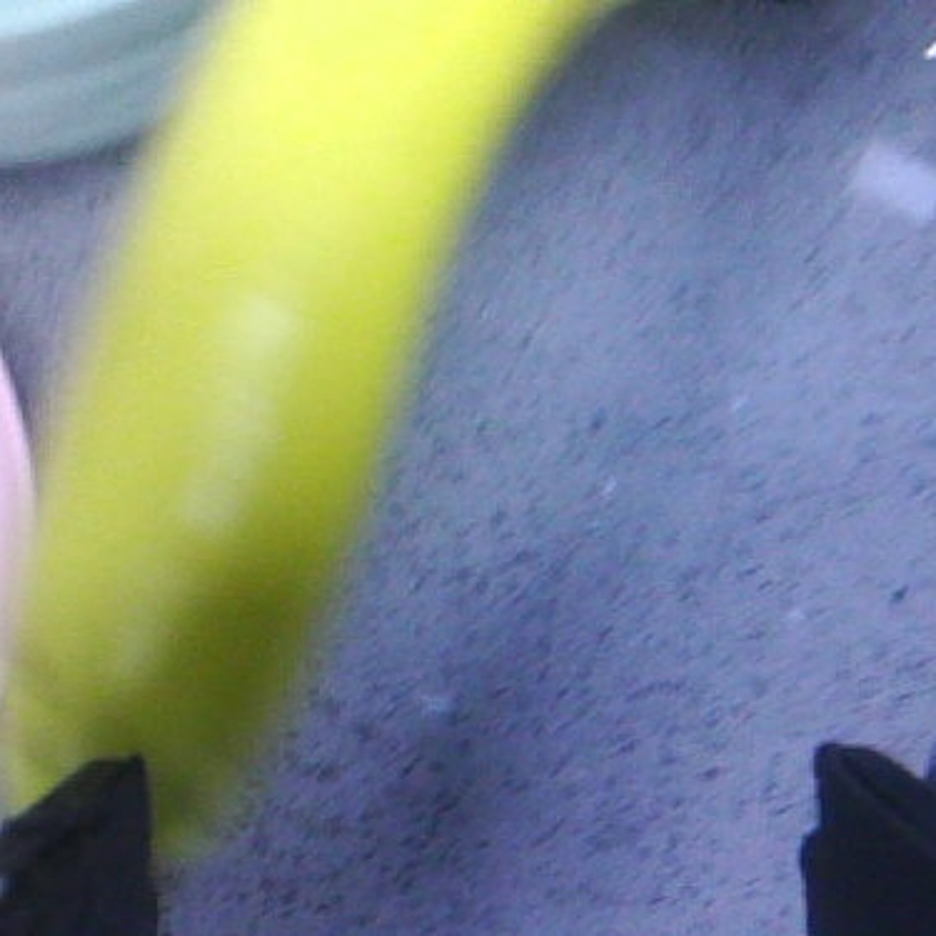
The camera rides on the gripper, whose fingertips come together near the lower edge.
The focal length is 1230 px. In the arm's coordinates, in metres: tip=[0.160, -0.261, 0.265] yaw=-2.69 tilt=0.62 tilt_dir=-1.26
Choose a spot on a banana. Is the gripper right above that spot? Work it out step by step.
Banana: at (240, 368)
Spot straight below the gripper: (378, 877)
Error right in the image ≈ -0.026 m
Error up in the image ≈ 0.052 m
Image right, in the arm's axes = (cos(yaw), sin(yaw)) = (cos(-2.69), sin(-2.69)) = (-0.900, -0.436)
Image up, in the arm's axes = (-sin(yaw), cos(yaw)) = (0.436, -0.900)
Move = error right × image right + error up × image up = -0.026 × (-0.900, -0.436) + 0.052 × (0.436, -0.900) = (0.046, -0.035) m
Target = tip + move = (0.160, -0.261) + (0.046, -0.035) = (0.206, -0.296) m
Distance to move = √(0.046² + (-0.035)²) = 0.058 m
Lined up (within 0.02 m)? 0.058 ≥ 0.02, so no
